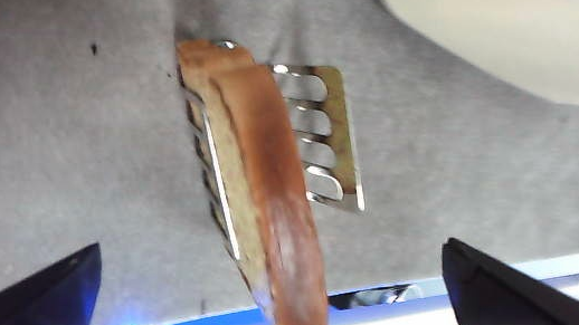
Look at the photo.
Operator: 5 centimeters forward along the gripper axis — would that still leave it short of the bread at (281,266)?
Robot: no
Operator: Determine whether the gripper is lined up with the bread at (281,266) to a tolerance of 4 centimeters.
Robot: yes
